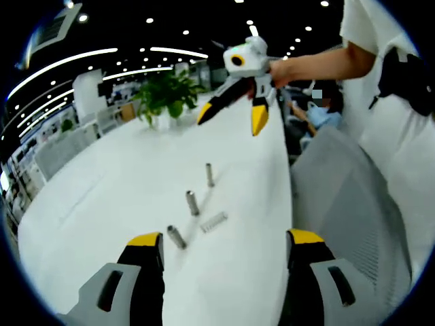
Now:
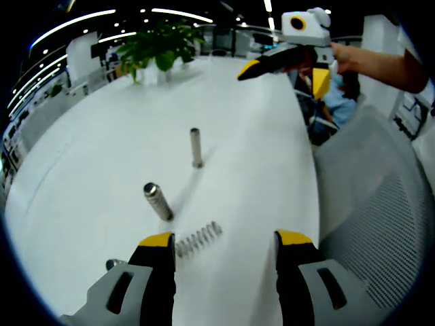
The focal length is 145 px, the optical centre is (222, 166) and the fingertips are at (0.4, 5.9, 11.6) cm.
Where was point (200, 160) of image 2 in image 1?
[212, 182]
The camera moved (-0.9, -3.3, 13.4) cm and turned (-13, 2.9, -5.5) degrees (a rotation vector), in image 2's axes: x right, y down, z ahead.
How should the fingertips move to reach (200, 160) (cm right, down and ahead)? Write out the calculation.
In image 1: (212, 182)
Lens distortion: small
Corrected for the turn = (212, 182) rotated by (13, -2.9, 5.5) degrees = (205, 148)
Shift in y = 148 - 160 = -12 px
Pixels from centre = 148 - 166 = -18 px
Depth = (focal length · move down - pixels from centre · move ahead) / shift = (145 · (-3.3) - (-18) · 13.4) / (-12) = (-478.5 - (-241.2)) / (-12) = -237.3 / (-12) = 19.8 cm
Right of the camera = (x - centre x) · depth / focal length = (200 - 222) · 19.8 / 145 = -3.0 cm
Down from the camera = (y - centre y) · depth / focal length = (160 - 166) · 19.8 / 145 = -0.8 cm
Offset = (right, down, depth) - fingertips = (-3.0, -0.8, 19.8) - (0.4, 5.9, 11.6) = (-3.4, -6.7, 8.2) cm
Between the fingers? no
